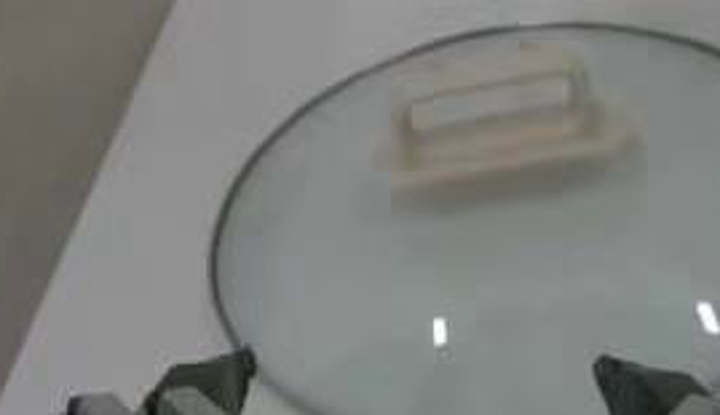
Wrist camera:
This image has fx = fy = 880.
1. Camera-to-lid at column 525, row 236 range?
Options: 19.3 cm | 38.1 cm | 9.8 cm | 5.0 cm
38.1 cm
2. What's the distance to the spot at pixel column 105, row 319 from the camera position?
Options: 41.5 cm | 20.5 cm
41.5 cm
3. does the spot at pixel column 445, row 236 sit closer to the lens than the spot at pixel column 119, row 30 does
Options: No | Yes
Yes
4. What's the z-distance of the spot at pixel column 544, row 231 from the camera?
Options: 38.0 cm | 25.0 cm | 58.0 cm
38.0 cm
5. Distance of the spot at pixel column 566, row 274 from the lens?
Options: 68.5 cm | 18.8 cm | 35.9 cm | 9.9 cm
35.9 cm
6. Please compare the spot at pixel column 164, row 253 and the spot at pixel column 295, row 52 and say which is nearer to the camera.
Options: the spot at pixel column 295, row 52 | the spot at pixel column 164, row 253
the spot at pixel column 164, row 253
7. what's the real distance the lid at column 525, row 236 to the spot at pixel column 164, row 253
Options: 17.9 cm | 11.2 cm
17.9 cm
